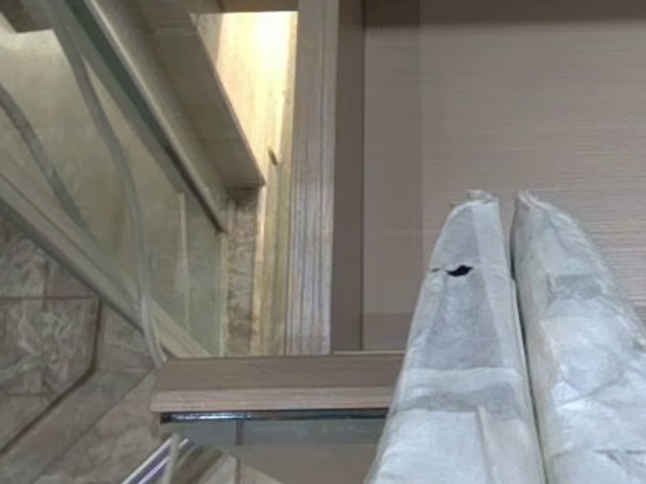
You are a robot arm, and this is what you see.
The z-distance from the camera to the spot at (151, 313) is 0.51 m.
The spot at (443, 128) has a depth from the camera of 0.48 m.
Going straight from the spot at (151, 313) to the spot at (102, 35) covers 0.15 m.
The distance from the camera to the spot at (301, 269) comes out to 0.34 m.
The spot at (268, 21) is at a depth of 0.61 m.
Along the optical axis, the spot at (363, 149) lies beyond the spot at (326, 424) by 0.21 m.
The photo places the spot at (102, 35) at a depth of 0.46 m.
